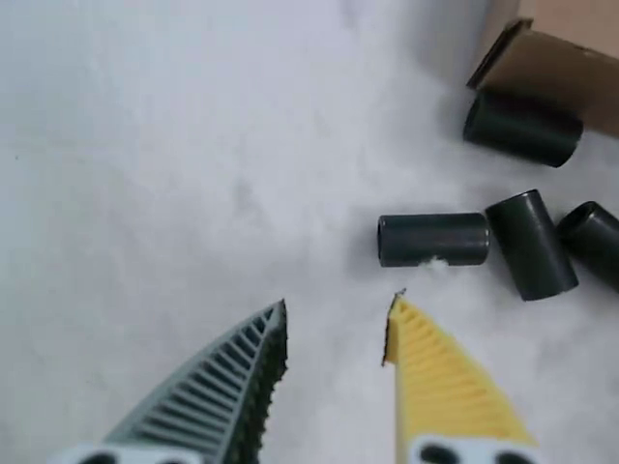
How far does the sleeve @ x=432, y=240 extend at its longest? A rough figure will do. About 4 cm
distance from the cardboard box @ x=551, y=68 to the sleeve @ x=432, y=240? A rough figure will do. About 6 cm
